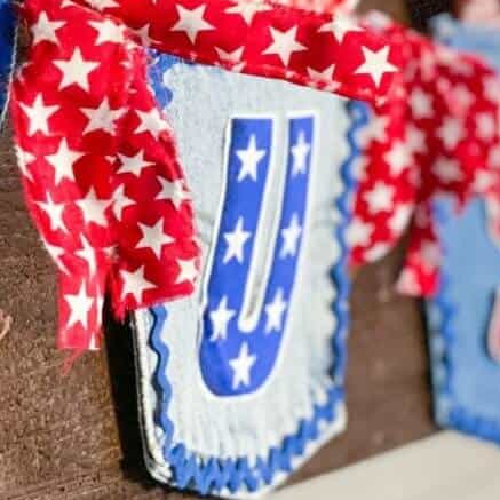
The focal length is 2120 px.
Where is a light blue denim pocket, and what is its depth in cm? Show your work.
Location: (250, 282)
Opposite edges: (232, 495), (271, 81)
Size in pixels = √((271 − 232)² + (495 − 81)²) = 416 px
Actual size ≈ 14.6 cm
Depth = focal length × actual size ÷ size in pixels = 2120 × 14.6 ÷ 416 = 74.4 cm
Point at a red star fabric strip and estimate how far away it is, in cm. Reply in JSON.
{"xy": [98, 169], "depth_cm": 65.6}
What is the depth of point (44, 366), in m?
0.71
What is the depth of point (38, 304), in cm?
70.6
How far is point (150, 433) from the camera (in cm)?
71.8
